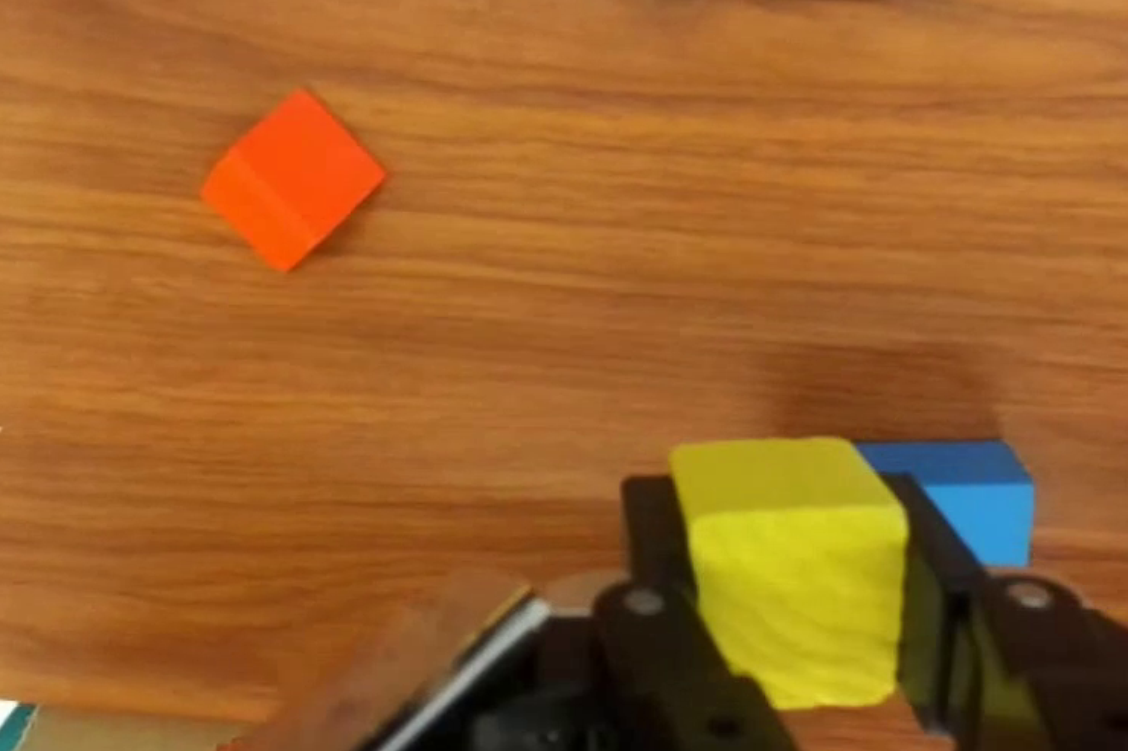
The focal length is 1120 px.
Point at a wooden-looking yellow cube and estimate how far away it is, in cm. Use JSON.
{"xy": [791, 527], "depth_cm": 14.9}
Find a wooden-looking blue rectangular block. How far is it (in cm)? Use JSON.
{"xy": [980, 492], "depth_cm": 28.8}
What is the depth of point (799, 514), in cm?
14.9
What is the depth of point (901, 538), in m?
0.150
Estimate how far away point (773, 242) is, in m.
0.291
